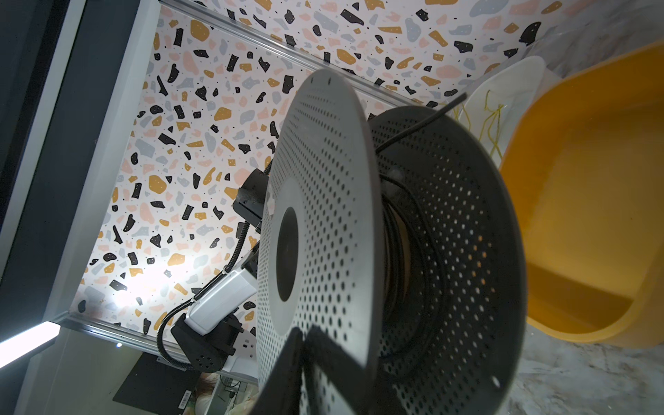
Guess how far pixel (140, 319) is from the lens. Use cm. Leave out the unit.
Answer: 82.2
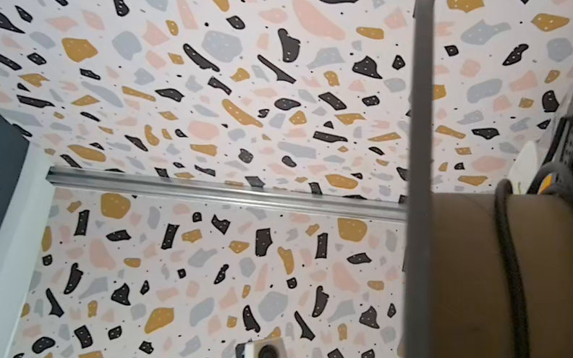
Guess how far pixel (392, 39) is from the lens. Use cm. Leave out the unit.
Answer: 61.3
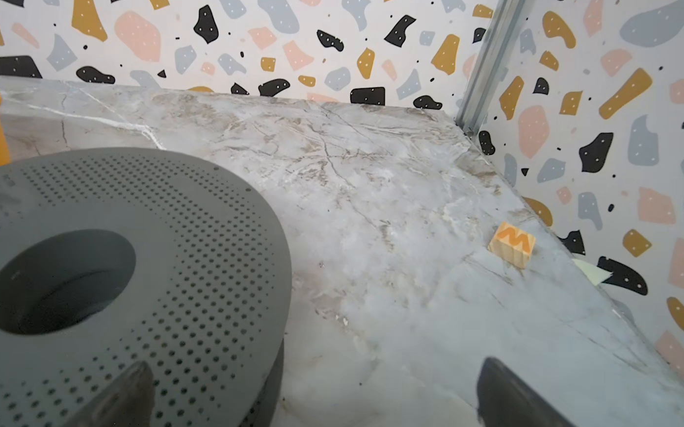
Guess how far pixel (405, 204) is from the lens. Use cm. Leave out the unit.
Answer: 33.1
